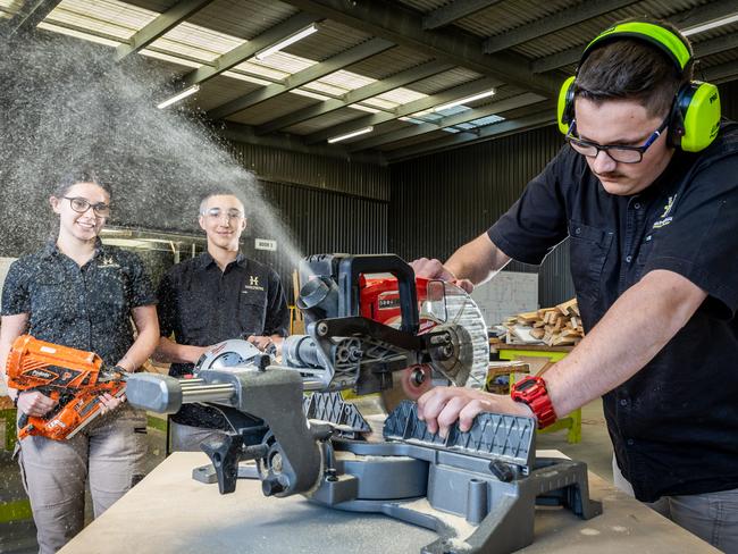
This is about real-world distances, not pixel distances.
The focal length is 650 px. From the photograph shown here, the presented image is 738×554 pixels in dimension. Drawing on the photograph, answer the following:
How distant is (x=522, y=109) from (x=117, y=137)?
7.04m

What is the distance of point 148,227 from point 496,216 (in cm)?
667

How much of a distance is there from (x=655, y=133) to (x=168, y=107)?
11294mm

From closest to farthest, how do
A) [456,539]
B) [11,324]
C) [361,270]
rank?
1. [456,539]
2. [361,270]
3. [11,324]

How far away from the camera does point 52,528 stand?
249 cm

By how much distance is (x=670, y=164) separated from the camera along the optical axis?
1481mm

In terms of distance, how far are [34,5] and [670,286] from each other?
25.4 ft

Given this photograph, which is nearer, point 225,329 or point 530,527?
point 530,527

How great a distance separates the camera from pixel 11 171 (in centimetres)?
734

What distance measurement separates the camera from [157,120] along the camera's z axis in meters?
10.6

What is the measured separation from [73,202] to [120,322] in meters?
0.52

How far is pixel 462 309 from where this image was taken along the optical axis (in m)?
1.70

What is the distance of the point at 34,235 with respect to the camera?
29.6 ft

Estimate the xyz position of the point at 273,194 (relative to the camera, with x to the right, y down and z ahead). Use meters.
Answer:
(-1.96, -1.68, 13.27)

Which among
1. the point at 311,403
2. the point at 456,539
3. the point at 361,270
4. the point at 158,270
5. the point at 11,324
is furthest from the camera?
the point at 158,270

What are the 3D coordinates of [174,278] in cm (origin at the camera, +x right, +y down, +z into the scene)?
(-90, 1, 301)

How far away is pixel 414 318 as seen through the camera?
1.47 metres

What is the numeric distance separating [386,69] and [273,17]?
7.66 feet

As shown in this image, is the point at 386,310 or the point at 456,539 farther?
the point at 386,310

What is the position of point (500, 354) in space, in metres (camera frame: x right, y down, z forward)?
(1.31, 0.78, 6.47)

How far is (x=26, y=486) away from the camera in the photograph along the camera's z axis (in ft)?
8.34

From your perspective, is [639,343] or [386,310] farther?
[386,310]

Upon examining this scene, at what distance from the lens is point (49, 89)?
22.8ft
